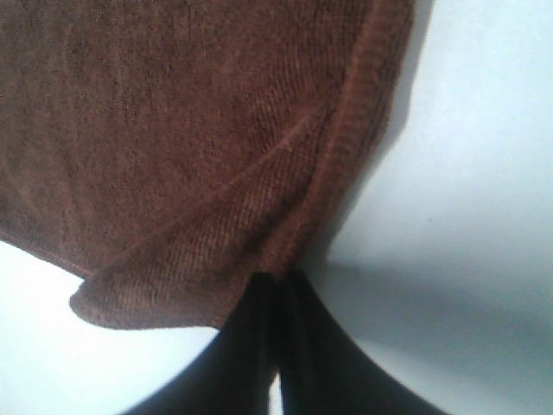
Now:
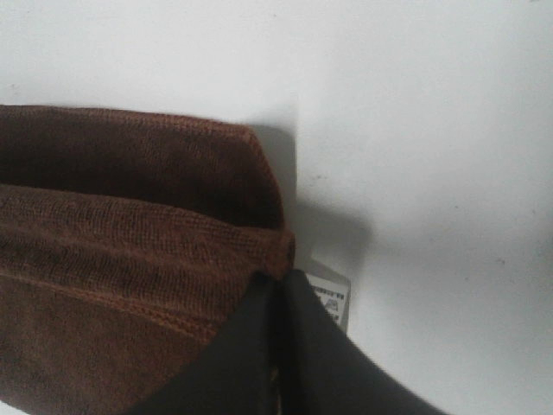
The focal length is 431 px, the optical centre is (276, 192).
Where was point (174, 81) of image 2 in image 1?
out of view
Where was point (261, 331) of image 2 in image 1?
on the gripper
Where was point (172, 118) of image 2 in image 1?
out of view
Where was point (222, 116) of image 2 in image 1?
out of view
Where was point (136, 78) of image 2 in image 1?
out of view
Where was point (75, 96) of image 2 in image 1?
out of view
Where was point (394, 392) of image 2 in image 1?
on the gripper
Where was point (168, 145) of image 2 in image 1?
out of view
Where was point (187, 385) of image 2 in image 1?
on the gripper
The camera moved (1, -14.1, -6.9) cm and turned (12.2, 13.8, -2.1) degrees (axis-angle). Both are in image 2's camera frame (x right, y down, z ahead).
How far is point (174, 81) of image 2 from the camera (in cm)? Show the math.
Match in image 1: out of view, so can't triangulate
Estimated depth ≈ 17.6 cm
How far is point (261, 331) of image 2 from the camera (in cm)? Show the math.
Match in image 1: it moves with the camera, so can't triangulate
Estimated depth ≈ 8.6 cm
